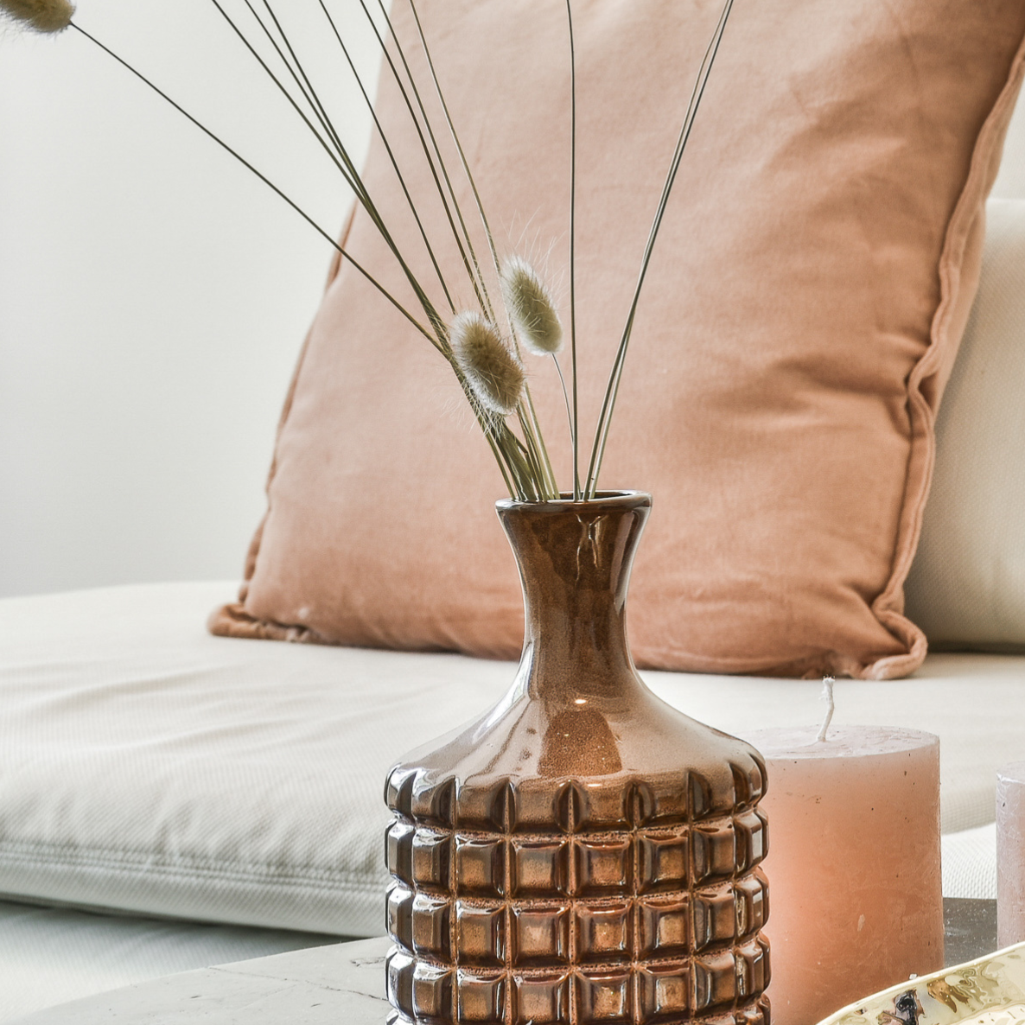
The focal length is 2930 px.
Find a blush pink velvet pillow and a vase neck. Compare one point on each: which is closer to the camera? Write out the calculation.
Blush pink velvet pillow: pixel (725, 305), depth ≈ 193.4 cm
Vase neck: pixel (576, 592), depth ≈ 103.7 cm
Comparison: 103.7 < 193.4
Closer: vase neck
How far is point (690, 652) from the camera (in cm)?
188.1
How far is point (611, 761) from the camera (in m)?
1.02
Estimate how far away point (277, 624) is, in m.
2.11
